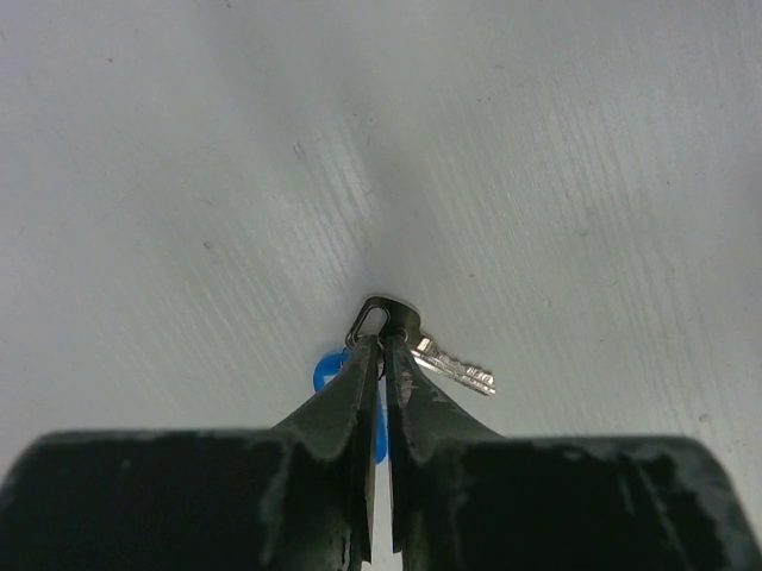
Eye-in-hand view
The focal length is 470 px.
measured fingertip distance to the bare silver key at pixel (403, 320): 1 centimeter
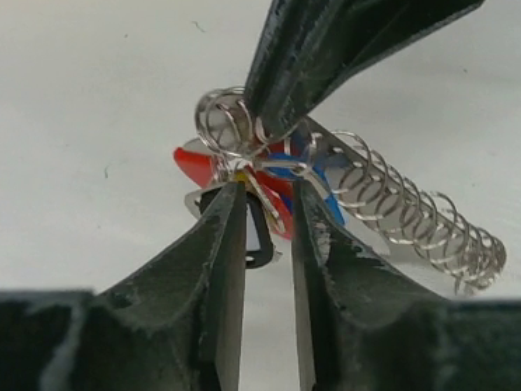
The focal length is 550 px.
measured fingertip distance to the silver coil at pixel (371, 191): 5 centimeters
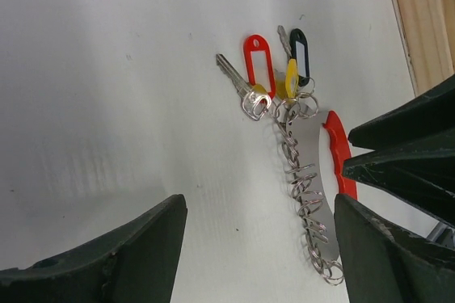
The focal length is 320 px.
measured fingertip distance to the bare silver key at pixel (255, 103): 10 centimeters
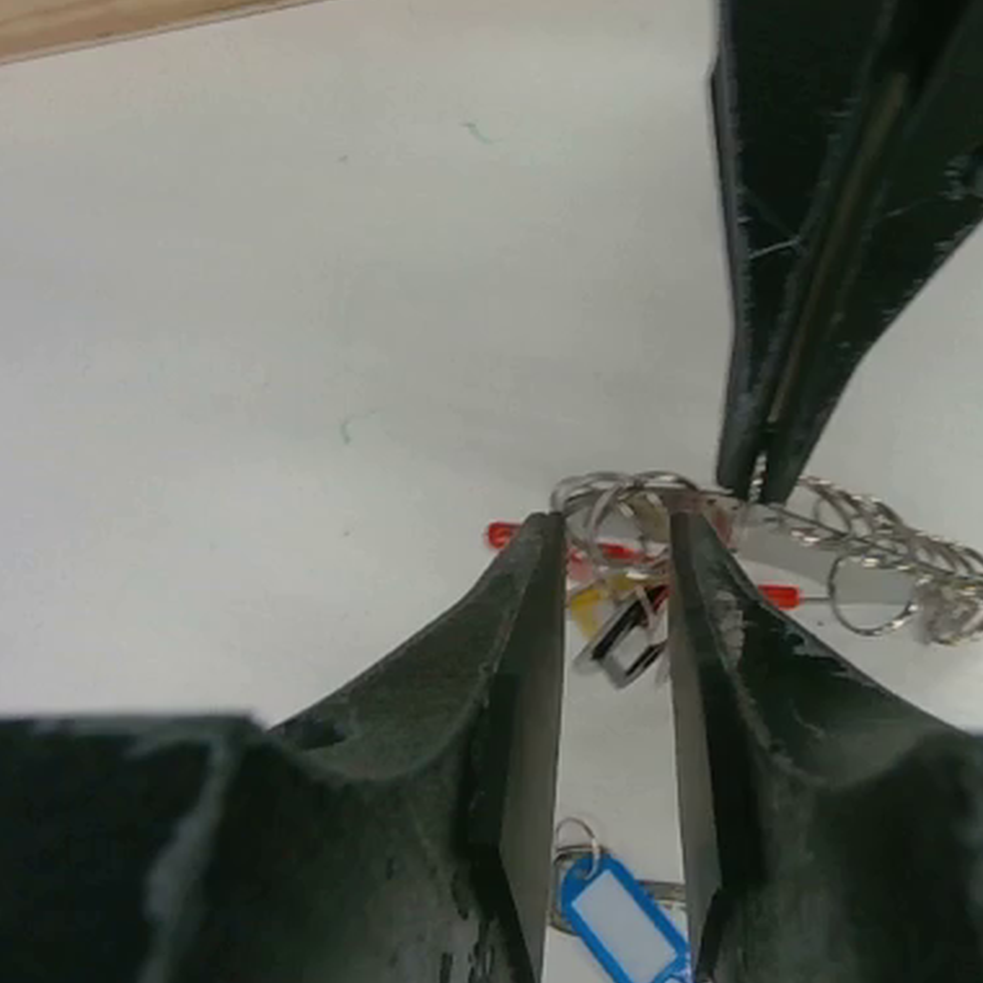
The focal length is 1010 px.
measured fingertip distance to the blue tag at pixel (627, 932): 19 centimeters
